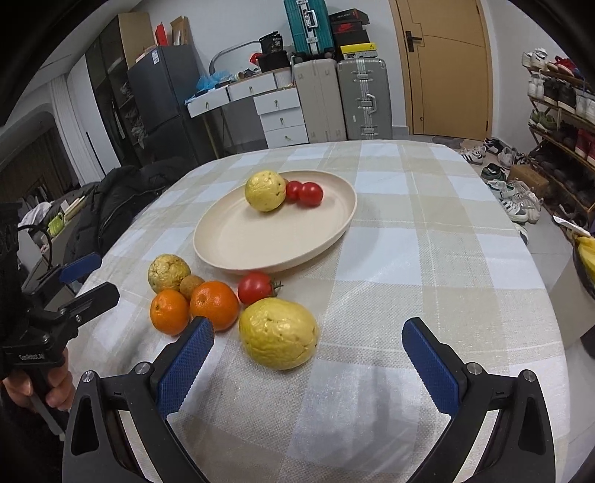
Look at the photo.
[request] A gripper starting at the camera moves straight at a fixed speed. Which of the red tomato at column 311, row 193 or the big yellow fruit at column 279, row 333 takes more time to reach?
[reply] the red tomato
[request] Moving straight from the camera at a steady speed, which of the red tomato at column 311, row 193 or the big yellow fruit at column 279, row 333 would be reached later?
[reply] the red tomato
